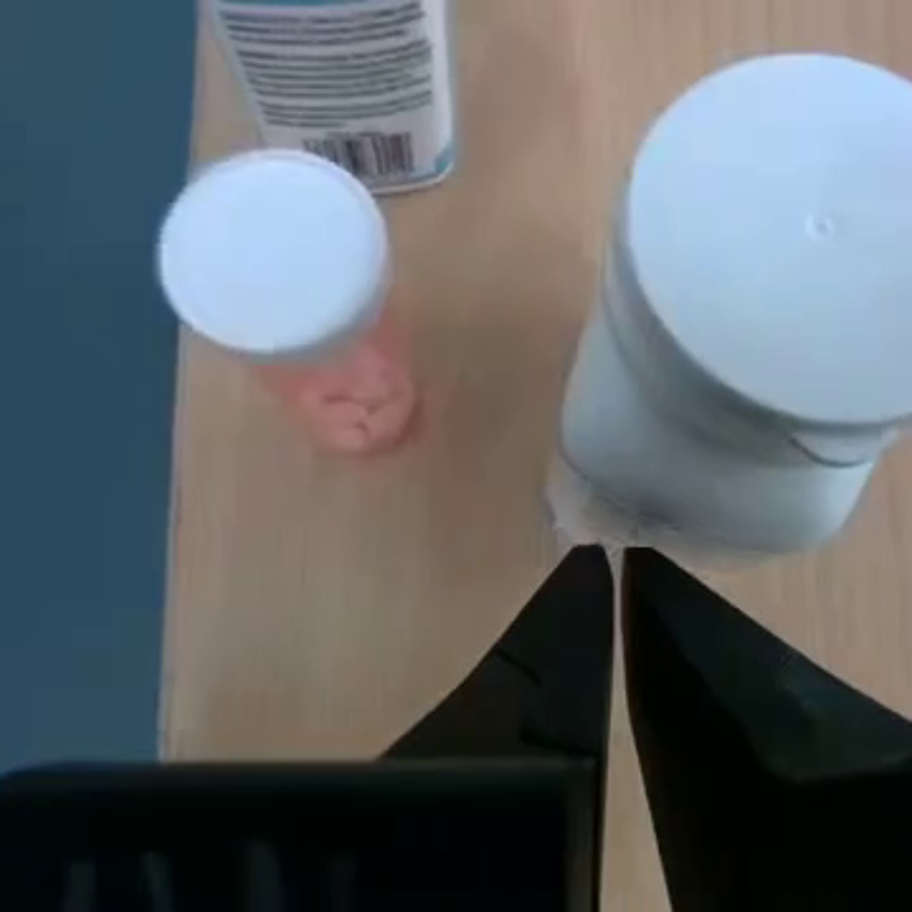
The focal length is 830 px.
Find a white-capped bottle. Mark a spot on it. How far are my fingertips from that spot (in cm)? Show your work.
Where the fingertips would meet: at (632, 591), depth ≈ 10.9 cm
White-capped bottle: at (340, 62), depth ≈ 12.8 cm
Forward = object depth - fingertip depth = 12.8 - 10.9 = 1.9 cm
Right of the fingertips ≈ -4.3 cm
Down from the fingertips ≈ -7.9 cm
Straight-line distance = √(forward² + right² + down²) = √(1.9² + (-4.3)² + (-7.9)²) = 9.2 cm
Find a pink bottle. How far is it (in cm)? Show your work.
Pixel: (272, 244)
Edges: (191, 326), (387, 287)
Apparent size = √((387 - 191)² + (326 - 287)²) = 200 px
True size ≈ 2.3 cm
Distance = focal length · true size / apparent size = 830 · 2.3 / 200 = 9.5 cm
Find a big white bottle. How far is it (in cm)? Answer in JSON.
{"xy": [814, 269], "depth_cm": 7.6}
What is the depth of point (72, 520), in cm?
29.0
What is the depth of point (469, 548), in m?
0.151
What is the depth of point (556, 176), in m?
0.171
